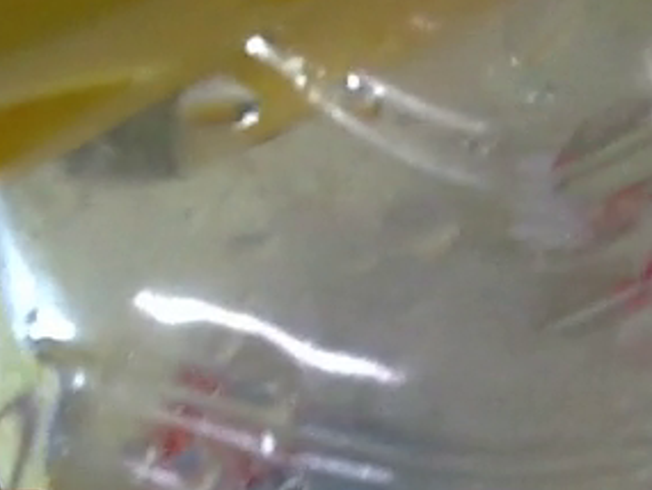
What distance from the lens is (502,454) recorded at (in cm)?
25.4

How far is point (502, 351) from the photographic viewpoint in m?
0.264

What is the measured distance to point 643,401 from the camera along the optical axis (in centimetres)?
24.2

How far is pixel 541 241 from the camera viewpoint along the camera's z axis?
0.885ft

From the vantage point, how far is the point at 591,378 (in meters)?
0.250

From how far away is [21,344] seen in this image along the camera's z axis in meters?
0.510
